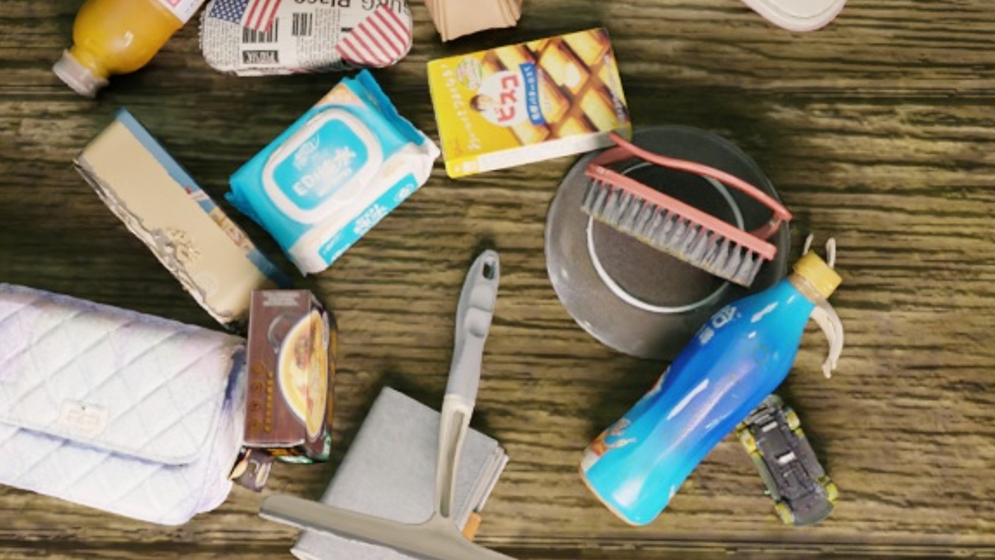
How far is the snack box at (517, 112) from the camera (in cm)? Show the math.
Edges: (436, 122), (623, 85)
Actual size: about 14.2 cm
Apparent size = sqrt((623 - 436)^2 + (122 - 85)^2) = 191 px
Focal length: about 1590 px
Distance = focal length * actual size / apparent size = 1590 * 14.2 / 191 = 118.2 cm
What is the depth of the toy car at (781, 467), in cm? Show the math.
Edges: (758, 406), (818, 522)
Actual size: about 9.0 cm
Apparent size = sqrt((818 - 758)^2 + (522 - 406)^2) = 131 px
Distance = focal length * actual size / apparent size = 1590 * 9.0 / 131 = 109.2 cm
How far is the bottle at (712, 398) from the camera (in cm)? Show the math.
Edges: (589, 486), (841, 278)
Actual size: about 22.2 cm
Apparent size = sqrt((841 - 589)^2 + (486 - 278)^2) = 327 px
Distance = focal length * actual size / apparent size = 1590 * 22.2 / 327 = 107.9 cm
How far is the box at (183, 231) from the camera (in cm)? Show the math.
Edges: (91, 141), (249, 305)
Actual size: about 16.4 cm
Apparent size = sqrt((249 - 91)^2 + (305 - 141)^2) = 228 px
Distance = focal length * actual size / apparent size = 1590 * 16.4 / 228 = 114.4 cm
